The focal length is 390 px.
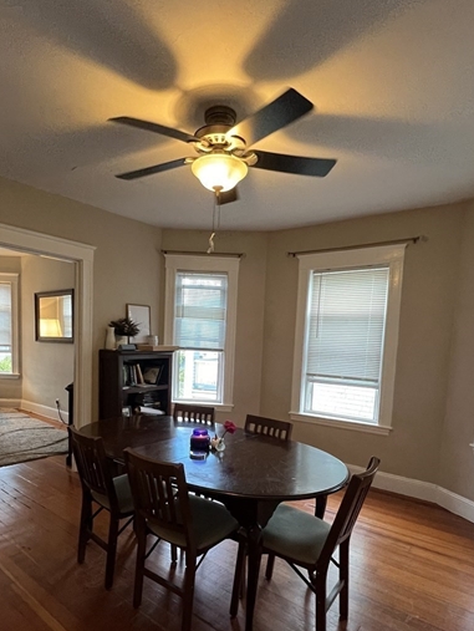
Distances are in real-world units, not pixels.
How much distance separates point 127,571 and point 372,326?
10.5 feet

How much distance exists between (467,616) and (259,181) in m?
3.13

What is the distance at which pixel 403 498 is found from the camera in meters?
3.75

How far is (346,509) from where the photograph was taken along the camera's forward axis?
1.69m

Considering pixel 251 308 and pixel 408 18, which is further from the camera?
pixel 251 308

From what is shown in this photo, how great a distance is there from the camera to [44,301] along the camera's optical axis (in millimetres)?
6112

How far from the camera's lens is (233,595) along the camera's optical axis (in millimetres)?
1864

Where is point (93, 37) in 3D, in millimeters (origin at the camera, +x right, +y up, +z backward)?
(-612, 1135, -1811)

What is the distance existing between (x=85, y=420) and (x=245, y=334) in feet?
6.75

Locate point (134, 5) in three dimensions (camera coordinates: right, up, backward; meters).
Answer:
(-0.40, 1.14, -1.66)

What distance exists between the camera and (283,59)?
6.40ft

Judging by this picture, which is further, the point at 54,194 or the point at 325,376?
the point at 325,376

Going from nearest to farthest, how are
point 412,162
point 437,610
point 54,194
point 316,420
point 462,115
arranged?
point 437,610 < point 462,115 < point 412,162 < point 54,194 < point 316,420

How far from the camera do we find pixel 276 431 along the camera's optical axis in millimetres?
2923

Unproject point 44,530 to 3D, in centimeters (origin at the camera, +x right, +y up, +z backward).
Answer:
(-141, -158, -257)

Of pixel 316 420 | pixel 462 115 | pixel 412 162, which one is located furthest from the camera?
pixel 316 420

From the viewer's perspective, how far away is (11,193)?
337cm

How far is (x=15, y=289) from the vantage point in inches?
261

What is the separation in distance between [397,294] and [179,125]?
2631 mm

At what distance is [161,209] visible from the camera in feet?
13.3

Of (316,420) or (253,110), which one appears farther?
(316,420)

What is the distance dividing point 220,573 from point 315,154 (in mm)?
2797

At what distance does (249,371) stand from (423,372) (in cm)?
182
